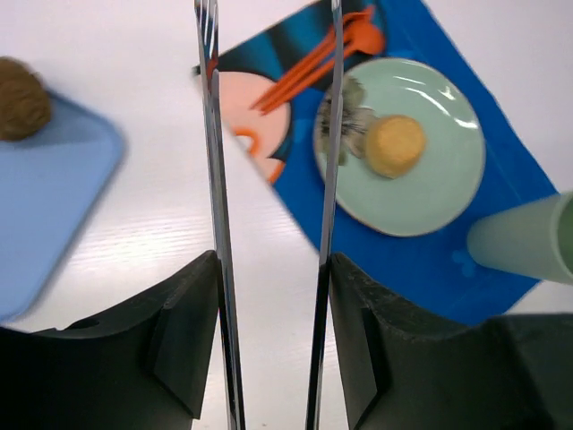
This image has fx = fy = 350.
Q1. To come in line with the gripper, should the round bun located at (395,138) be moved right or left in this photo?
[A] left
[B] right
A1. [A] left

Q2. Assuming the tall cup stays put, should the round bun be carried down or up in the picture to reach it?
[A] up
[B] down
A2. [B] down

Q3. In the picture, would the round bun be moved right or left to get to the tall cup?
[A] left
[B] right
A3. [B] right

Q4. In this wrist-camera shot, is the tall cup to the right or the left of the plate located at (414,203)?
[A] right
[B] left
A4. [A] right

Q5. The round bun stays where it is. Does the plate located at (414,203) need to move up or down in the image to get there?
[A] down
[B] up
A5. [B] up

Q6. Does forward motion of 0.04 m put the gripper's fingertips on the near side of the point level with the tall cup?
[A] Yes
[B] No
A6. [A] Yes

